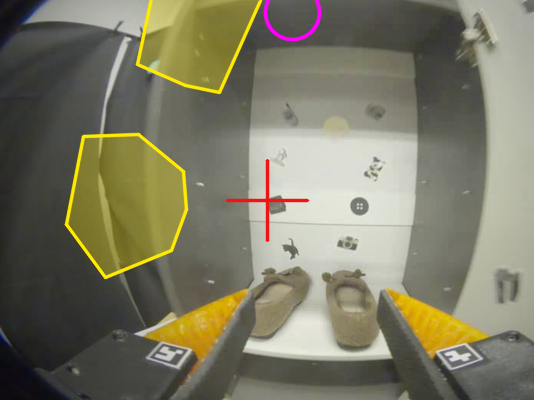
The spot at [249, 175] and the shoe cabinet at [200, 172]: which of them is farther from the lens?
the spot at [249, 175]
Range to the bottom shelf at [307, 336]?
32.7 cm
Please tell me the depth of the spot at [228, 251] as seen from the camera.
41.8 cm
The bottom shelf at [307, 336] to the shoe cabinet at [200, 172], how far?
32.5 cm
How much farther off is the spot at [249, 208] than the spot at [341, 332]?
24.2 cm
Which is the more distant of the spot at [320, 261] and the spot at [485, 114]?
the spot at [320, 261]
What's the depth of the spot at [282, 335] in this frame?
33.4 cm
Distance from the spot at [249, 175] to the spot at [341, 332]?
37.9 cm
